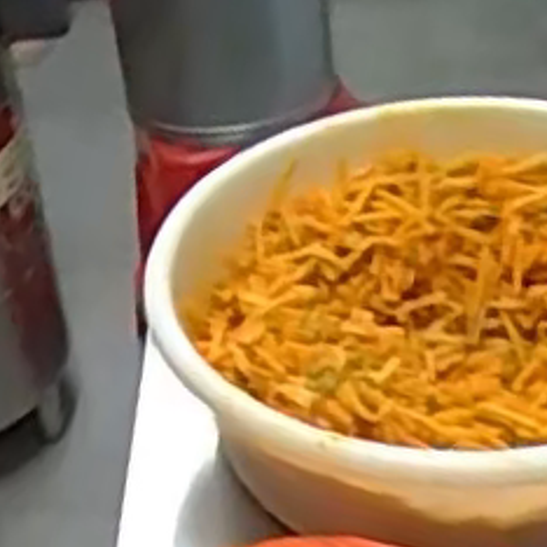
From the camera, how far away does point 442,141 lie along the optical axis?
913 mm

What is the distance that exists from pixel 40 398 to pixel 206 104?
0.546 m

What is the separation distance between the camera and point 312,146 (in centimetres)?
89.8

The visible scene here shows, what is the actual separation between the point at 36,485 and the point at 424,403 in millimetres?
1222

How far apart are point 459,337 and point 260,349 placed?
0.162 meters

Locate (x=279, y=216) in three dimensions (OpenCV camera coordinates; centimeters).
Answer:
(0.4, -3.7, 87.5)

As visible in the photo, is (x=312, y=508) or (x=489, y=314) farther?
(x=489, y=314)

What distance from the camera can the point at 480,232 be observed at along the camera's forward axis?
879 millimetres

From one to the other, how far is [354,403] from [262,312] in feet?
0.385

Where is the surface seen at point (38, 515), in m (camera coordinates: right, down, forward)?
(-0.310, 0.318, 1.789)

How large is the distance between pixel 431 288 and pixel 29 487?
1103 mm

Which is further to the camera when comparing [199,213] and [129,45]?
[129,45]

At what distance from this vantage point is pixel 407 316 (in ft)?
2.791

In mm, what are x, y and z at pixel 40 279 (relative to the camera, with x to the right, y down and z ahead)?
(-342, 8, 1969)

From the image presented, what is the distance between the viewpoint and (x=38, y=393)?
1.986 m

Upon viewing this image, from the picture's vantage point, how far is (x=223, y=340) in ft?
2.533

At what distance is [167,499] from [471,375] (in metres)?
0.215

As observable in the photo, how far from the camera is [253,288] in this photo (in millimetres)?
843

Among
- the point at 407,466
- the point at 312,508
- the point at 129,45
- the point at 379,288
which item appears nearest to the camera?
the point at 407,466

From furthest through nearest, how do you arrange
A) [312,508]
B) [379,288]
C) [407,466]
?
[379,288] → [312,508] → [407,466]

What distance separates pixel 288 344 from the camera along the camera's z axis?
2.444ft

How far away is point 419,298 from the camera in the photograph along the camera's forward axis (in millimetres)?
856

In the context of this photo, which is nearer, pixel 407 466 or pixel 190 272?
pixel 407 466
